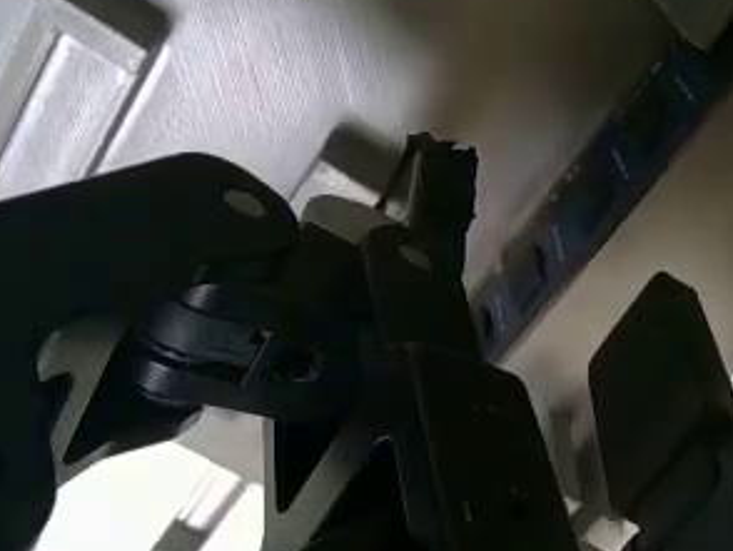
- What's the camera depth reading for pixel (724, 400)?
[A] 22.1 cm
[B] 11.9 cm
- [B]
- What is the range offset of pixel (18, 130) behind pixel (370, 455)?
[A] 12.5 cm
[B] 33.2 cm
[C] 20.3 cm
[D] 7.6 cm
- [D]
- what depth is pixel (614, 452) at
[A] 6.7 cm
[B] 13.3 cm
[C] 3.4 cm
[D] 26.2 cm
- [B]
